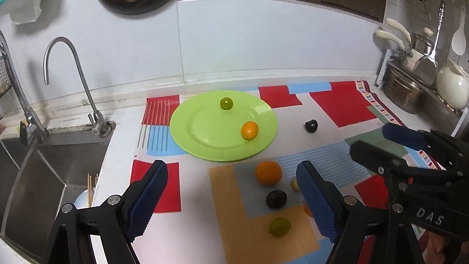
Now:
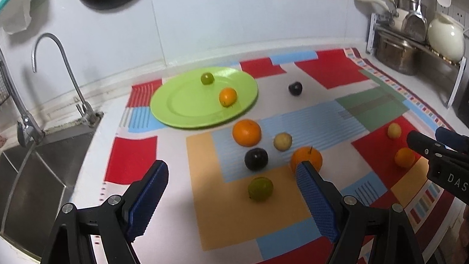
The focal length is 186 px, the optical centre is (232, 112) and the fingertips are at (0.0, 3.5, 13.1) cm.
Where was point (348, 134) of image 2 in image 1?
[354, 178]
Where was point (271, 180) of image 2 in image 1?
[290, 221]
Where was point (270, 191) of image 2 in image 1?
[288, 229]
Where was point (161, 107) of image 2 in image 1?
[181, 131]
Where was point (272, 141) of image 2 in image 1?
[289, 181]
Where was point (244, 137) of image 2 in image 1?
[266, 177]
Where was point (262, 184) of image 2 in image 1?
[282, 224]
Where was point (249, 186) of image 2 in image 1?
[271, 225]
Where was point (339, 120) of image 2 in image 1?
[347, 163]
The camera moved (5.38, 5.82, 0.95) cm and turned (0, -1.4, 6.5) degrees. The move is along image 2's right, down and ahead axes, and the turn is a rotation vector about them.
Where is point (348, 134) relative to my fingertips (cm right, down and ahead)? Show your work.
Match in image 1: (354, 178)
Lens distortion: too large to triangulate
Depth by eye: about 26.1 cm
Right of the camera: about 19.2 cm
Down from the camera: about 3.6 cm
From the fingertips = (right, down, depth) - fingertips = (19.2, 3.6, 26.1) - (0.0, 3.5, 13.1) = (19.2, 0.1, 13.0) cm
Between the fingers? no
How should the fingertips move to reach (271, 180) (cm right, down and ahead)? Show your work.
Match in image 1: (290, 221)
Lens distortion: too large to triangulate
Depth by eye: about 21.7 cm
Right of the camera: about 4.9 cm
Down from the camera: about 8.4 cm
From the fingertips = (right, down, depth) - fingertips = (4.9, 8.4, 21.7) - (0.0, 3.5, 13.1) = (4.9, 4.9, 8.6) cm
Between the fingers? no
